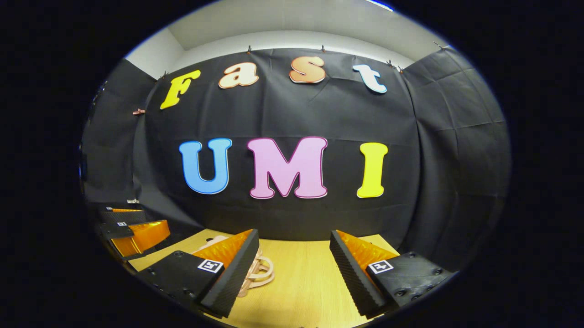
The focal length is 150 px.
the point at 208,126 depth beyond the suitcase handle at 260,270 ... 21 cm
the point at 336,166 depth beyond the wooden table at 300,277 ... 23 cm
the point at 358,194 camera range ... 66 cm
